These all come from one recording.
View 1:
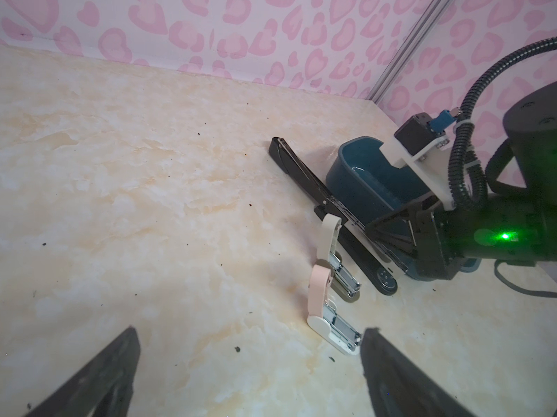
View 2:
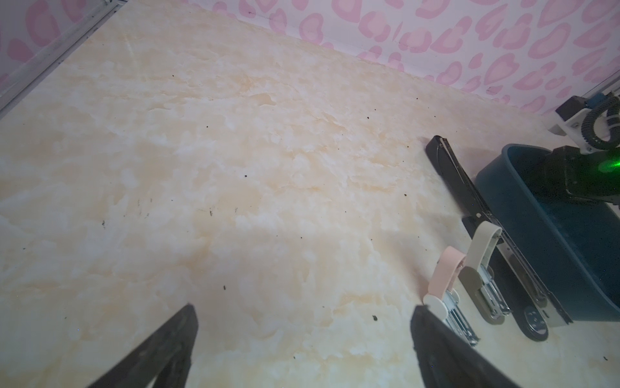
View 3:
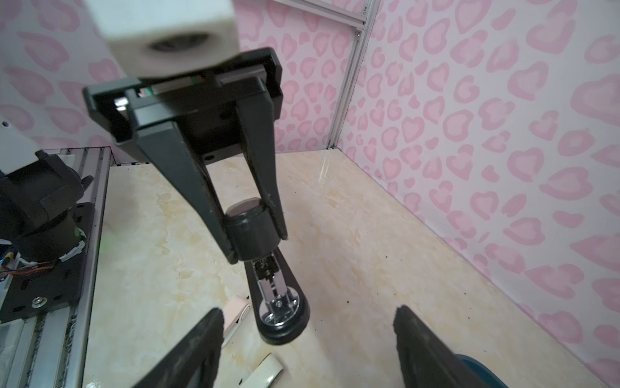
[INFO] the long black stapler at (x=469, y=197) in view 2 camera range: 13in
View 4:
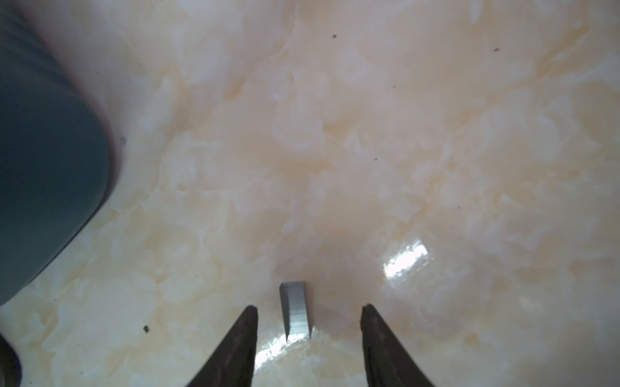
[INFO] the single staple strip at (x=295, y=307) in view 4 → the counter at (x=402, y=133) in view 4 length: 4in
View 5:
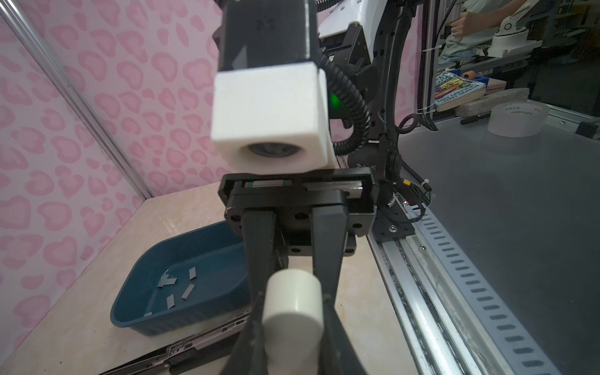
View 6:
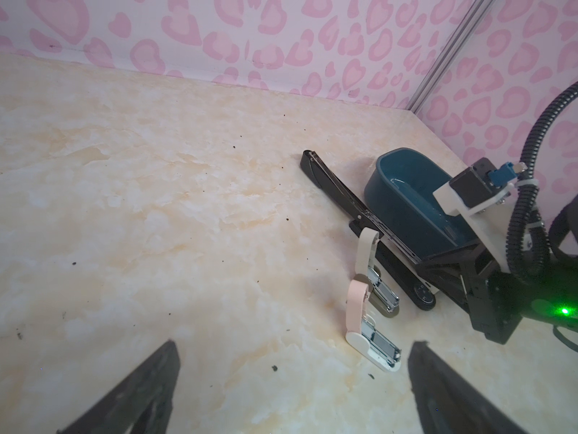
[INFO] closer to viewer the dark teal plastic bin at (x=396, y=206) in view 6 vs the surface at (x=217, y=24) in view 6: the dark teal plastic bin at (x=396, y=206) in view 6
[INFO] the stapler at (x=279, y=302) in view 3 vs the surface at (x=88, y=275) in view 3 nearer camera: the stapler at (x=279, y=302) in view 3
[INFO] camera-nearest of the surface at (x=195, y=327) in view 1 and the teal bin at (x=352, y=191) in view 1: the surface at (x=195, y=327) in view 1
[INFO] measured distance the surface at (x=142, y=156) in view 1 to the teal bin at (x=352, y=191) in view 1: 12in
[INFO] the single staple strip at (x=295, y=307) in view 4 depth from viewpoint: 5in
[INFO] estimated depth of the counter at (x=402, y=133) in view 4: 4in
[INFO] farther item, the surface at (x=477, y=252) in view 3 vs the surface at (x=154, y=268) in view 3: the surface at (x=477, y=252) in view 3
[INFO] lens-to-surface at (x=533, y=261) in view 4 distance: 4in
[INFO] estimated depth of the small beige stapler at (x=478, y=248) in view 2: 10in
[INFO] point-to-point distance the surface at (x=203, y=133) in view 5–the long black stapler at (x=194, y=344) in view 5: 23in
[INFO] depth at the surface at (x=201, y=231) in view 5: 17in
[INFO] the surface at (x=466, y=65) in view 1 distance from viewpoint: 27in
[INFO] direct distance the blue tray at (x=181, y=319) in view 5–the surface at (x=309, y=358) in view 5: 14in
